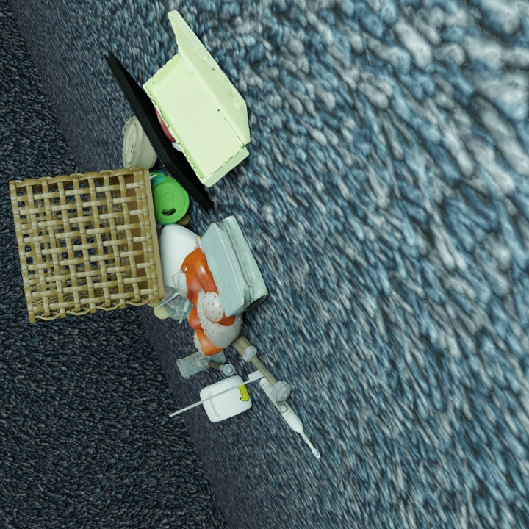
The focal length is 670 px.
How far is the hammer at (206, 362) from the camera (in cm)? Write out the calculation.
Opposite edges: (178, 368), (232, 364)
True span across the view ≈ 10.8 cm
Span in the image = √((232 − 178)² + (368 − 364)²) = 54 px
Depth = focal length × true span / span in the image = 670 × 10.8 / 54 = 134.0 cm
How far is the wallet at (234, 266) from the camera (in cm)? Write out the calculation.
Opposite edges: (215, 222), (249, 308)
True span across the view ≈ 13.3 cm
Span in the image = √((249 − 215)² + (308 − 222)²) = 92 px
Depth = focal length × true span / span in the image = 670 × 13.3 / 92 = 96.9 cm
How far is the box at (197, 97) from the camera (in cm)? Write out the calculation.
Opposite edges: (173, 10), (210, 186)
True span across the view ≈ 21.5 cm
Span in the image = √((210 − 173)² + (186 − 10)²) = 180 px
Depth = focal length × true span / span in the image = 670 × 21.5 / 180 = 80.0 cm
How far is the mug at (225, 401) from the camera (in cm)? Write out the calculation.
Opposite edges: (203, 407), (247, 389)
True span across the view ≈ 9.6 cm
Span in the image = √((247 − 203)² + (407 − 389)²) = 48 px
Depth = focal length × true span / span in the image = 670 × 9.6 / 48 = 134.0 cm
